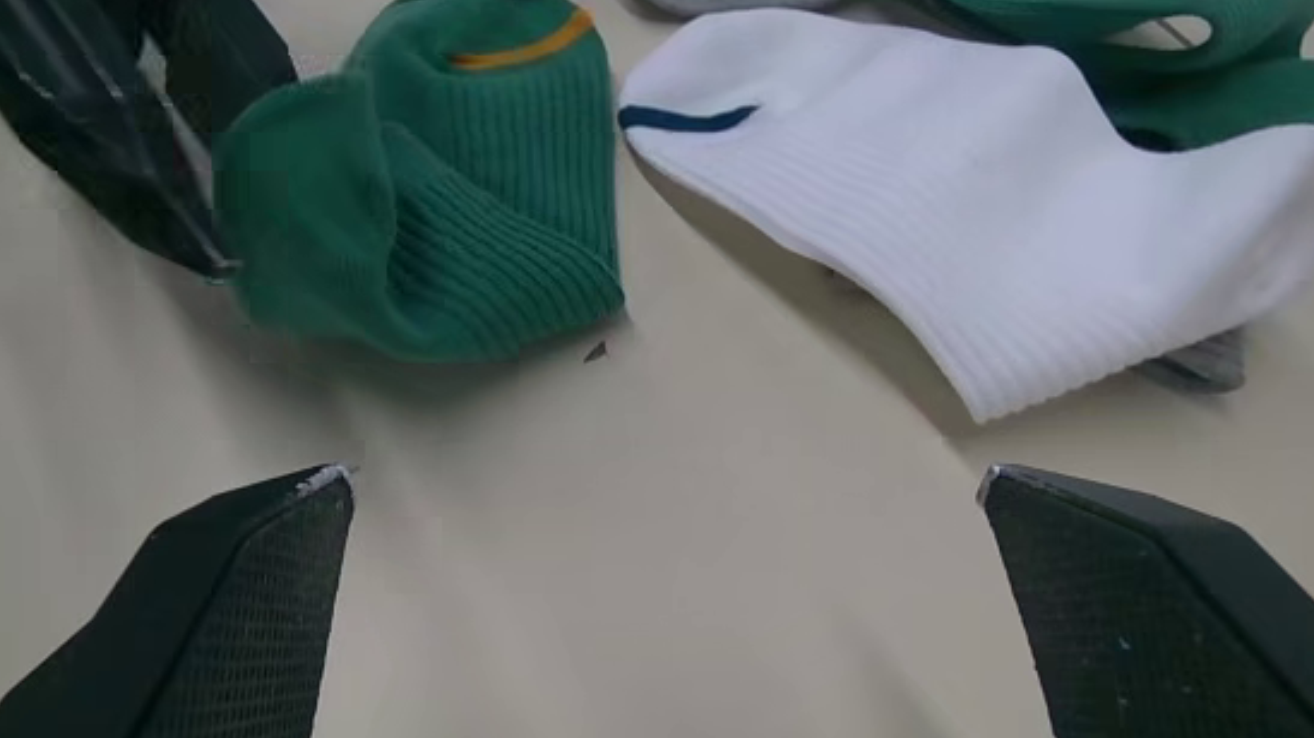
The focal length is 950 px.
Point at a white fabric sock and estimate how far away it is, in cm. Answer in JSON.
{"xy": [957, 174], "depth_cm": 23.3}
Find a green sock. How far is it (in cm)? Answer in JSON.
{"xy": [1238, 82], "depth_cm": 25.9}
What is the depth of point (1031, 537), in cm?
9.5
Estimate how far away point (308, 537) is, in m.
0.090
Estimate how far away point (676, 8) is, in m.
0.288
